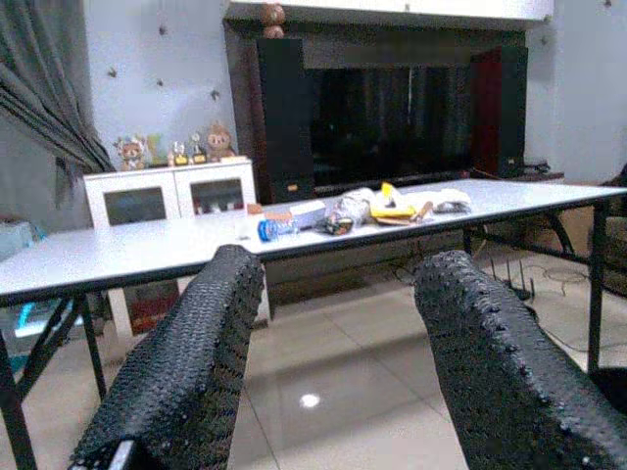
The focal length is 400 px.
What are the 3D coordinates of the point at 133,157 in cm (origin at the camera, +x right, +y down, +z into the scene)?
(-85.3, -34.2, 185.7)

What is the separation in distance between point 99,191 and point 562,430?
182.0cm

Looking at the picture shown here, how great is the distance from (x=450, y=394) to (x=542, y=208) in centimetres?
108.6

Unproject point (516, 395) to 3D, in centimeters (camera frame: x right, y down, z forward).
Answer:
(3.1, 2.6, 6.1)

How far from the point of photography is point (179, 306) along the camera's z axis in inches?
2.73

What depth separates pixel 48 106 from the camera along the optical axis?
1736 mm

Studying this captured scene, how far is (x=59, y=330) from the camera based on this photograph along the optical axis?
91.5cm

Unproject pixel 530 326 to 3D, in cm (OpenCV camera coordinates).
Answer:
(3.7, 1.7, 6.7)

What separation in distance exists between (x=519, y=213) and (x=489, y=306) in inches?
41.00

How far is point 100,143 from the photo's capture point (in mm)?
1845

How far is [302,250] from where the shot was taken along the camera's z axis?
81.6cm

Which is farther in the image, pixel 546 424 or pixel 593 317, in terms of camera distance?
pixel 593 317

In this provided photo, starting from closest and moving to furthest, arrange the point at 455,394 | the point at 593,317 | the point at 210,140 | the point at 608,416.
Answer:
the point at 608,416
the point at 455,394
the point at 593,317
the point at 210,140

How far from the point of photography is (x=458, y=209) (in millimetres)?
998

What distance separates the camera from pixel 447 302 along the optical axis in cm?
8.6

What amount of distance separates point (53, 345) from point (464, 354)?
1.07 m

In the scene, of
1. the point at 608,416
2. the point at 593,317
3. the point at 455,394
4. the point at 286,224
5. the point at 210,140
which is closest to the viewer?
the point at 608,416

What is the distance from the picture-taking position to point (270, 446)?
1175 mm

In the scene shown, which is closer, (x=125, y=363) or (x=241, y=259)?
(x=125, y=363)

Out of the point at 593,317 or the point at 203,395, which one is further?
the point at 593,317

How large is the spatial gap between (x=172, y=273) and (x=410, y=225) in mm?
518

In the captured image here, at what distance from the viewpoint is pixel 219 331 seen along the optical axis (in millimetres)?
66
